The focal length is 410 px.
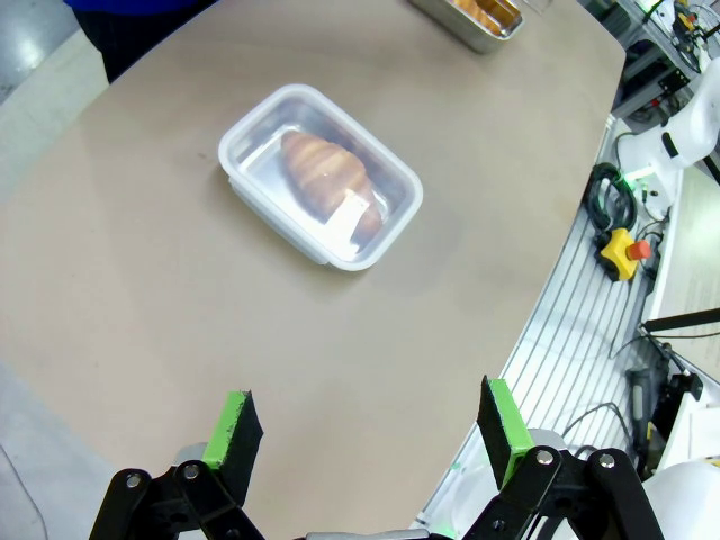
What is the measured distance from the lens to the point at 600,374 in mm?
659

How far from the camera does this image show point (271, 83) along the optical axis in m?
0.447

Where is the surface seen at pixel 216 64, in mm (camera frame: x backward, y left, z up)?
(-430, 189, 282)

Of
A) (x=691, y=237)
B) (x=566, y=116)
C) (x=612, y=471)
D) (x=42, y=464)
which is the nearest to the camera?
(x=612, y=471)

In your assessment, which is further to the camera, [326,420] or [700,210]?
[700,210]

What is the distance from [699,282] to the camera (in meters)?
0.743

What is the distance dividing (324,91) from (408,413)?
399 mm

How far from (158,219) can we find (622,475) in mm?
434

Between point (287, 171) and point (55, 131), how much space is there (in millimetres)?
1365

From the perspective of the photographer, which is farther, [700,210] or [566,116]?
[700,210]

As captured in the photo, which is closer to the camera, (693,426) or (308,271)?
(308,271)

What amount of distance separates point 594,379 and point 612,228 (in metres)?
0.313

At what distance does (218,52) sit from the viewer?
1.421 ft

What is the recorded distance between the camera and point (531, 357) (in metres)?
0.622

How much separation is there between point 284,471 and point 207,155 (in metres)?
0.349

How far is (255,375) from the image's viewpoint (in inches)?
15.47

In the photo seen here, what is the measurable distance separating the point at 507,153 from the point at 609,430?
0.536 metres

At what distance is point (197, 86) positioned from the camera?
0.419 m

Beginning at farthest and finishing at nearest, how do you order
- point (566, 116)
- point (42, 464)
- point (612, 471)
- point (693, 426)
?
point (693, 426) > point (566, 116) > point (42, 464) > point (612, 471)

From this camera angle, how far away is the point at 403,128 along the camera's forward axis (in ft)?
1.612

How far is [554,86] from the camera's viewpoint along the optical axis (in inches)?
23.86

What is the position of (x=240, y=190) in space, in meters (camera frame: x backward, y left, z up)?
(-0.392, 0.131, 0.102)

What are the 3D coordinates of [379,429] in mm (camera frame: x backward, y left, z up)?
(-420, -12, -149)
